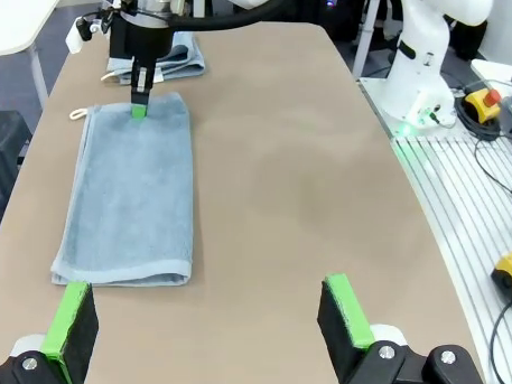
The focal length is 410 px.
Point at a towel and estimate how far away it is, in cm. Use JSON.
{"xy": [130, 219], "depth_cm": 52.2}
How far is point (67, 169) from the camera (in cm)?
59.1
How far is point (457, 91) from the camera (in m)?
0.98
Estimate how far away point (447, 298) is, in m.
0.44
